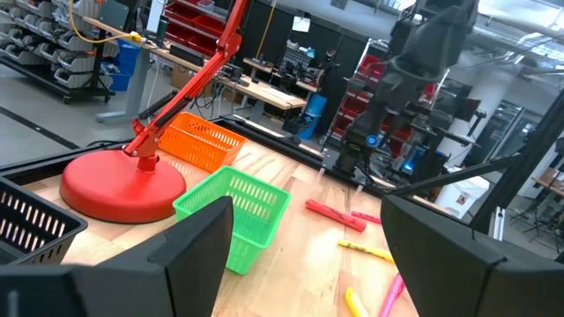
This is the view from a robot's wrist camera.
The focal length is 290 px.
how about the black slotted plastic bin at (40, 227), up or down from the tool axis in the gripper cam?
Down
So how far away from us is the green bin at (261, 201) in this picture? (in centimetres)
44.0 centimetres
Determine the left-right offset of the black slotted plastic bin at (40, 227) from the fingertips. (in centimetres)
Left 22.6 centimetres
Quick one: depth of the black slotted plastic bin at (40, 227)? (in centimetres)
24.9 centimetres
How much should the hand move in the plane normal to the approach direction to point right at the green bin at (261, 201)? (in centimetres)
Left 4.7 centimetres; down 15.3 centimetres
